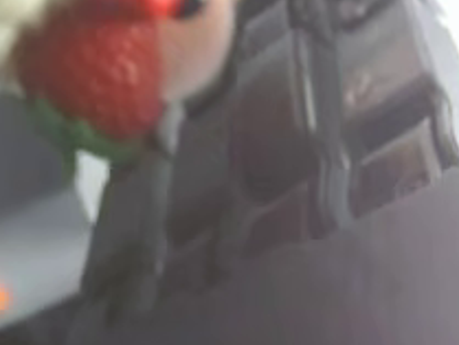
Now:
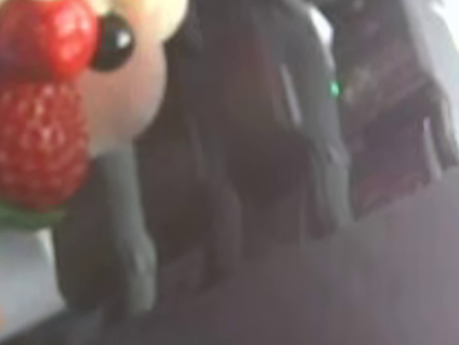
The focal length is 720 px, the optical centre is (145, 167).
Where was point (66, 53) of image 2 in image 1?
out of view
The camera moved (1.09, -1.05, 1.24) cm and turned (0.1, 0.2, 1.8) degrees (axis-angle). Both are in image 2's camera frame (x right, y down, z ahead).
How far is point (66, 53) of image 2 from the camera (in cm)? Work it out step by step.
Match in image 1: out of view, so can't triangulate
Depth ~ 9.1 cm
